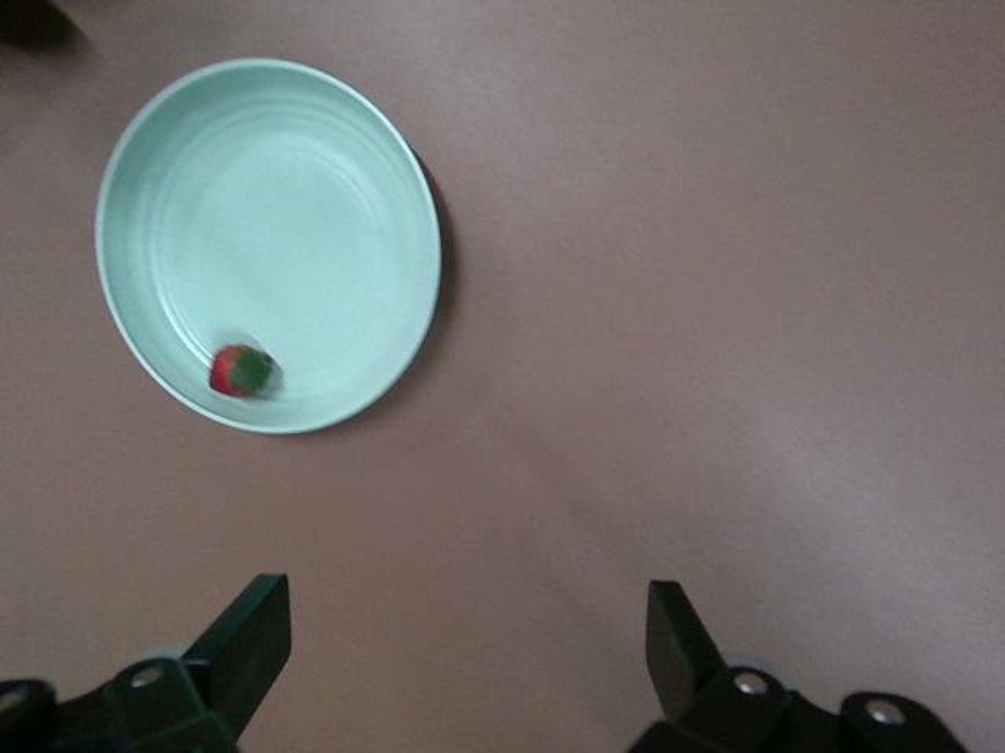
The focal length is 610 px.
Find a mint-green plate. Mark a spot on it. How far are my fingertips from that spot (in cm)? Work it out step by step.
Where the fingertips would meet: at (469, 613), depth ≈ 16.4 cm
Mint-green plate: at (267, 212), depth ≈ 34.8 cm
Forward = object depth - fingertip depth = 34.8 - 16.4 = 18.4 cm
Right of the fingertips ≈ -12.7 cm
Down from the fingertips ≈ -16.0 cm
Distance = sqrt(forward^2 + right^2 + down^2) = sqrt(18.4^2 + (-12.7)^2 + (-16.0)^2) = 27.5 cm
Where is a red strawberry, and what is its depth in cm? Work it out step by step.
Position in the image: (242, 369)
Opposite edges: (231, 395), (250, 347)
Size in pixels = sqrt((250 - 231)^2 + (395 - 347)^2) = 52 px
True size ≈ 2.9 cm
Depth = focal length * true size / size in pixels = 610 * 2.9 / 52 = 34.0 cm
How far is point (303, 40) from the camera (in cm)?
33.5
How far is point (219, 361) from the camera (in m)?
0.34
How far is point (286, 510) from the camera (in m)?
0.38
